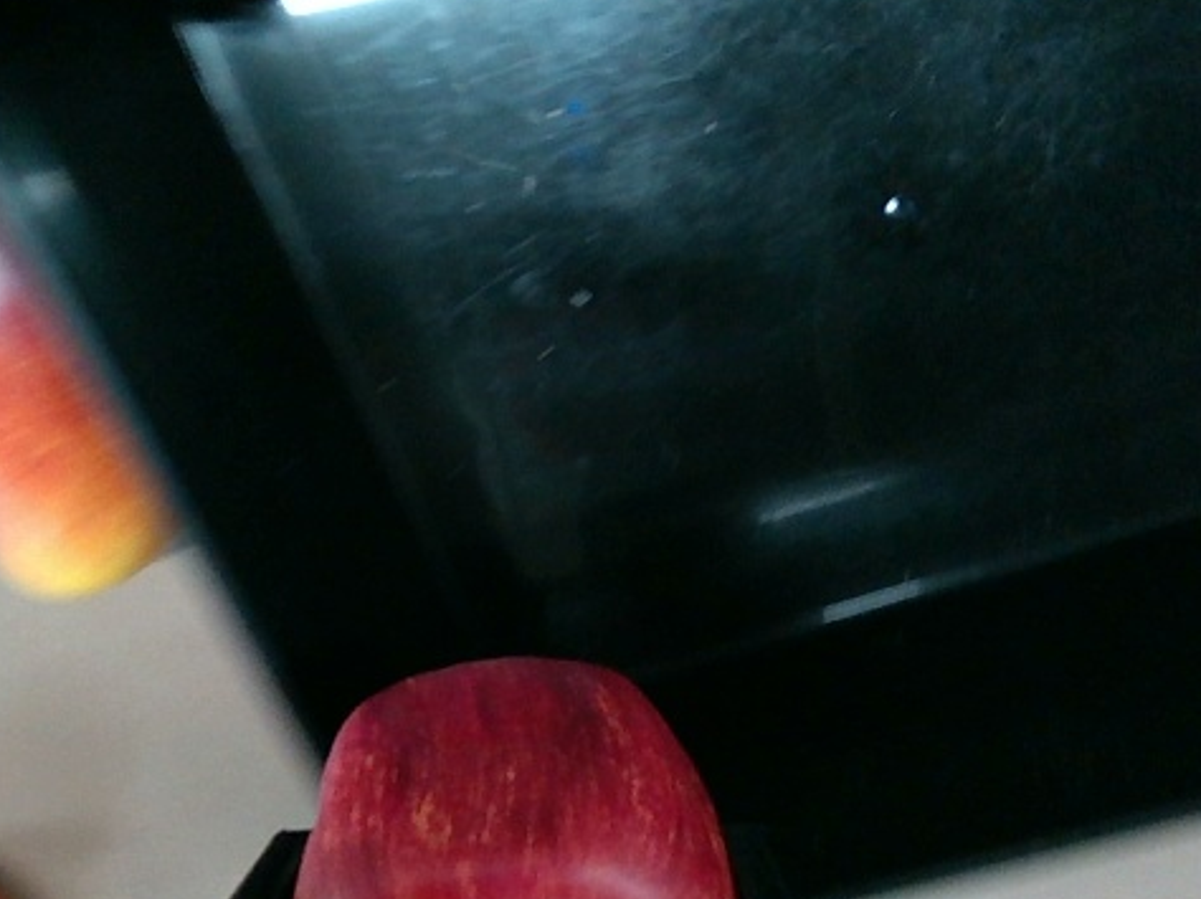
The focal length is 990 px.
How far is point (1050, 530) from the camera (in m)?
0.29
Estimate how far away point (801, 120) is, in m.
0.24
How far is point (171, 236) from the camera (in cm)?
20.0
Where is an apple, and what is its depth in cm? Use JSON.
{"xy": [515, 885], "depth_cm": 11.8}
